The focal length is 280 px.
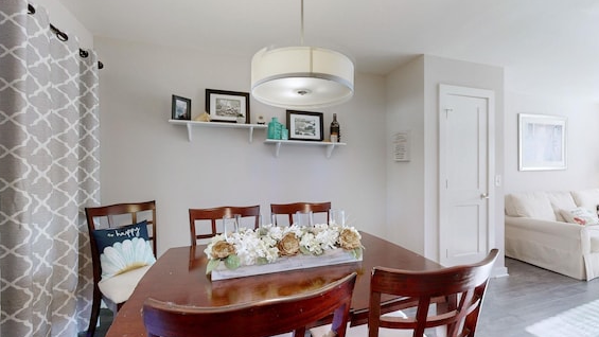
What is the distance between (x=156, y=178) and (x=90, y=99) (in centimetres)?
84

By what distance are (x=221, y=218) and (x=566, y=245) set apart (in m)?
3.81

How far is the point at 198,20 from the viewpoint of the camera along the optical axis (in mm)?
2278

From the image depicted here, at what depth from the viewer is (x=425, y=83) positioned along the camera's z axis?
9.38 ft

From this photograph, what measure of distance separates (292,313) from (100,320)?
249cm

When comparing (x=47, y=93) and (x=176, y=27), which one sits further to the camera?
(x=176, y=27)

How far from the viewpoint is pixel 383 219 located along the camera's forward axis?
3.43m

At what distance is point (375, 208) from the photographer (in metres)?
3.41

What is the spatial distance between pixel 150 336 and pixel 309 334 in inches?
53.0

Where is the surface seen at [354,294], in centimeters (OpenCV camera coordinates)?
(22, 51, 113)

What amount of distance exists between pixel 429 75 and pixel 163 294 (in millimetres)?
2968

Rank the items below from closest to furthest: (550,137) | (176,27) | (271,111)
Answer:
1. (176,27)
2. (271,111)
3. (550,137)

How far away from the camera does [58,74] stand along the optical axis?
1878 mm

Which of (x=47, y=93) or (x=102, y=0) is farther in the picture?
(x=102, y=0)

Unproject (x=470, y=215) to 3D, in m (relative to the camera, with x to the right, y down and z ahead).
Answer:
(1.89, 0.52, 3.05)

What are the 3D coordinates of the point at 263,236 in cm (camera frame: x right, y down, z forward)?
(-19, 36, 146)

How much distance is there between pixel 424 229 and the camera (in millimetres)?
2861

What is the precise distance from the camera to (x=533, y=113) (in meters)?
4.36

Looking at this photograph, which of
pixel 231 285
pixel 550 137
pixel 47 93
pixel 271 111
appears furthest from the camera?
pixel 550 137

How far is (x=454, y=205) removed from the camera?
2976mm

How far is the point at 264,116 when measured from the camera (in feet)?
9.91

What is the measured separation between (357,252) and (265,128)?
1.83m

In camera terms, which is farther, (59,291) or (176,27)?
(176,27)
